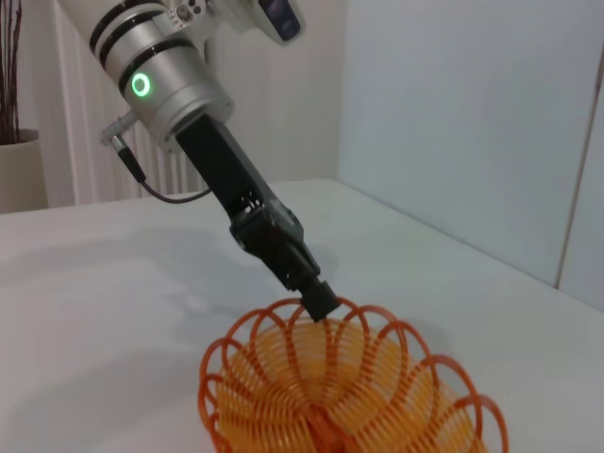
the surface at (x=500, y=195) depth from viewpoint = 21.7 in.
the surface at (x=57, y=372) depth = 14.8 in.
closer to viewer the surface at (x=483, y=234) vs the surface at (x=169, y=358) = The surface at (x=169, y=358).
